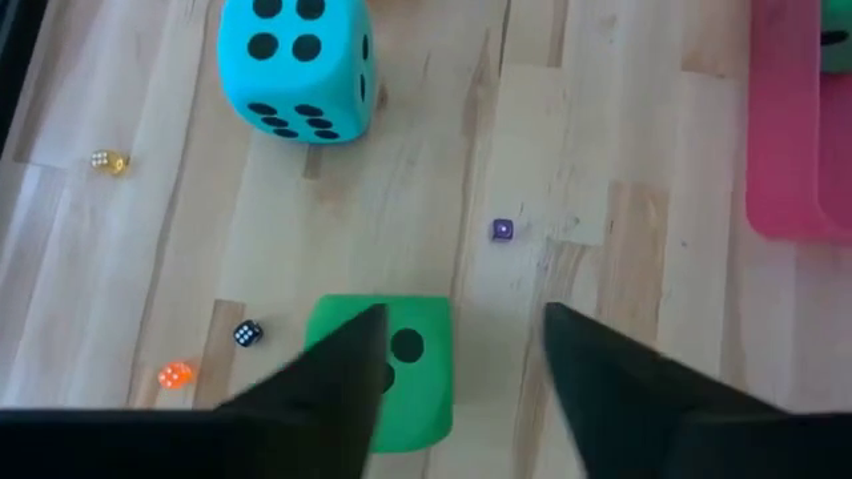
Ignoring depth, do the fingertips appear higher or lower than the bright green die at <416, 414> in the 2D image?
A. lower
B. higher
B.
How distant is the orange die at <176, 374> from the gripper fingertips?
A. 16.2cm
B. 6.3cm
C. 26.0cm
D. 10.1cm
C.
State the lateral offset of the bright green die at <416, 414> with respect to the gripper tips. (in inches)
left by 0.7in
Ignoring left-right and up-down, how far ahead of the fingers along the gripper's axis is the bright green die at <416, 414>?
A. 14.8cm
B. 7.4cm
B.
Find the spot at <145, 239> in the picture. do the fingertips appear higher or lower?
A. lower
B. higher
A.
